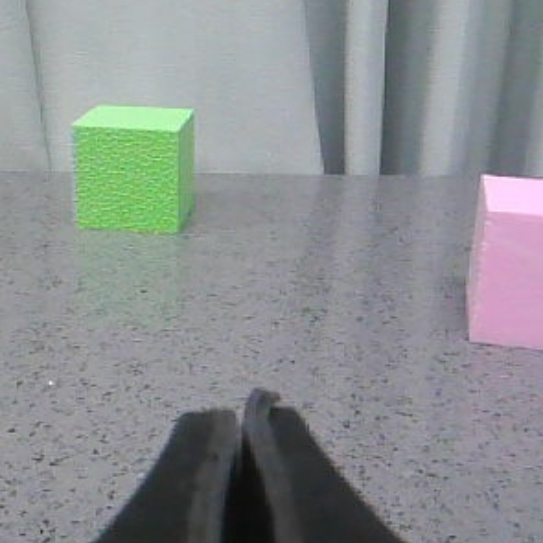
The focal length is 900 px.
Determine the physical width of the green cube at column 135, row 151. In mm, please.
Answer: 66 millimeters
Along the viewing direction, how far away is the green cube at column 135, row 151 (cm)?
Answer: 49.6 centimeters
